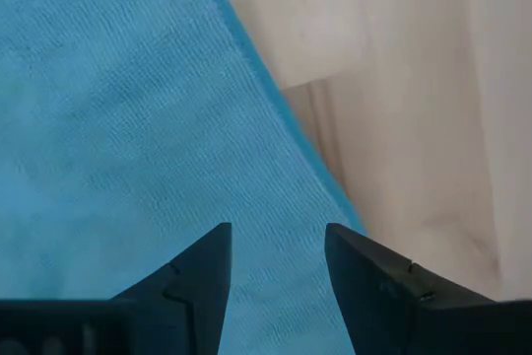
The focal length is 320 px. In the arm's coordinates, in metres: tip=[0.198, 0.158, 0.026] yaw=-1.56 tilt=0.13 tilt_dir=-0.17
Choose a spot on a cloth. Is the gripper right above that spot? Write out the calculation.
Cloth: pixel (119, 141)
Where the gripper would land: (269, 200)
Offset right in the image ≈ -0.065 m
Offset up in the image ≈ 0.027 m
Image right, in the arm's axes = (cos(yaw), sin(yaw)) = (cos(-1.56), sin(-1.56)) = (0.011, -1.000)
Image up, in the arm's axes = (-sin(yaw), cos(yaw)) = (1.000, 0.011)
Move = offset right × image right + offset up × image up = -0.065 × (0.011, -1.000) + 0.027 × (1.000, 0.011) = (0.026, 0.065) m
Goal = tip + move = (0.198, 0.158) + (0.026, 0.065) = (0.224, 0.223) m
Length of the move = √(0.026² + 0.065²) = 0.070 m
Lined up (within 0.02 m)? 0.070 ≥ 0.02, so no
